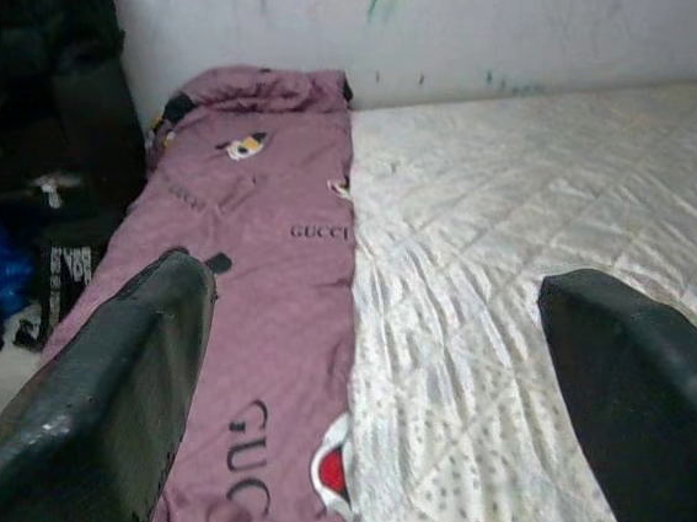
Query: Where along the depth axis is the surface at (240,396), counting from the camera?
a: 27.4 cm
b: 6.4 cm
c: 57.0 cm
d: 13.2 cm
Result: c
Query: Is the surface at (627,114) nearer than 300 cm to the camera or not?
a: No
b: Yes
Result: b
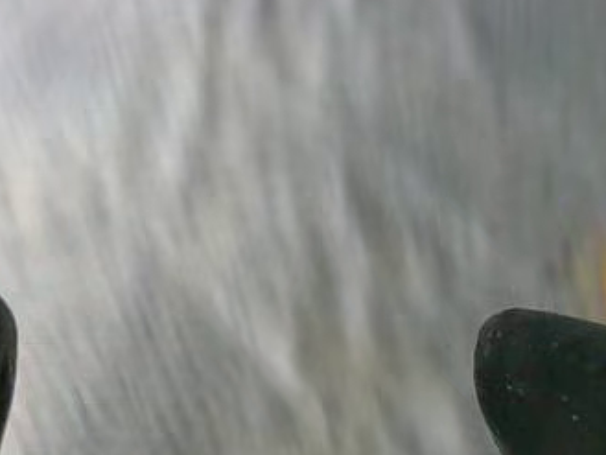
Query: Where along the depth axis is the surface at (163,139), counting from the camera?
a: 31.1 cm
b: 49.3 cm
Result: a
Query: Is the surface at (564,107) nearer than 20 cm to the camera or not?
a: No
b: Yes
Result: a
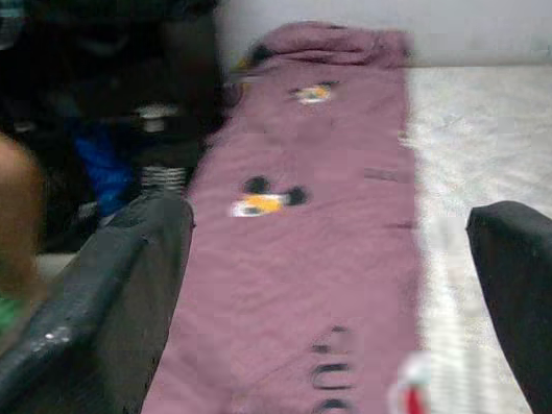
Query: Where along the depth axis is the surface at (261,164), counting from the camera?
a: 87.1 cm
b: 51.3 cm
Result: a
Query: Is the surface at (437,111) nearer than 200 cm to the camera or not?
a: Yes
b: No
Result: a
